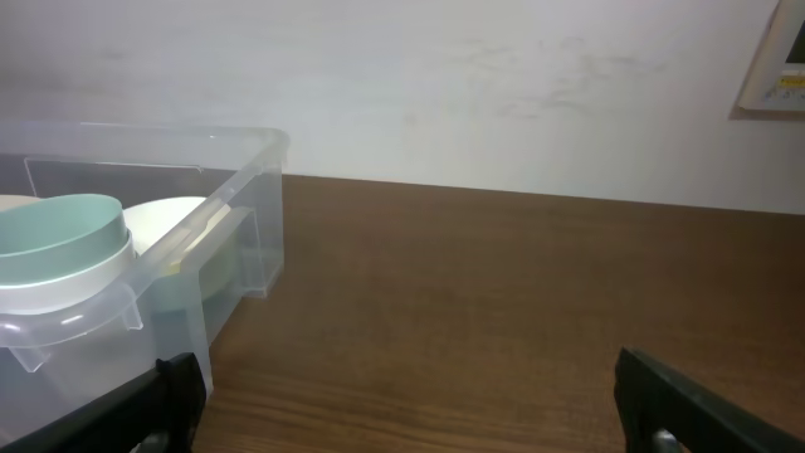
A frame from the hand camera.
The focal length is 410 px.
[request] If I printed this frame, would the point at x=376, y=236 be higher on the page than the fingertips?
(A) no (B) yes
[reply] B
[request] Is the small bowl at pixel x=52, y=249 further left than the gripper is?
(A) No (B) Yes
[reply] B
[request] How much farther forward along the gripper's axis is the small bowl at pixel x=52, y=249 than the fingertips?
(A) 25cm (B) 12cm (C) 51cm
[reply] B
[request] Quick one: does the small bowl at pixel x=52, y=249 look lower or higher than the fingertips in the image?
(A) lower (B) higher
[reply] B
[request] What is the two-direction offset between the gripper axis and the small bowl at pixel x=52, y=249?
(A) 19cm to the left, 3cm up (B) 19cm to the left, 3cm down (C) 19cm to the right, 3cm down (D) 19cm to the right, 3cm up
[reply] B
